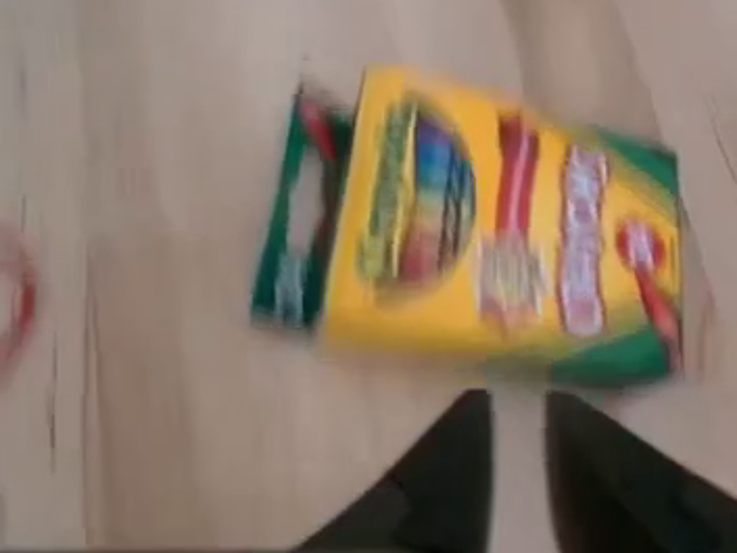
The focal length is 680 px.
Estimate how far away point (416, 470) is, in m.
0.08
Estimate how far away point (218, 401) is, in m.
0.17
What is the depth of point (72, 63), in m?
0.18
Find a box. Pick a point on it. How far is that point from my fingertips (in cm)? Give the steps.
Where the fingertips would meet: at (521, 426), depth ≈ 11.0 cm
Box: at (474, 230), depth ≈ 17.0 cm
Ahead = object depth - fingertip depth = 17.0 - 11.0 = 6.0 cm
Right of the fingertips ≈ -0.6 cm
Down from the fingertips ≈ -3.9 cm
Total distance = √(ahead² + right² + down²) = √(6.0² + (-0.6)² + (-3.9)²) = 7.2 cm
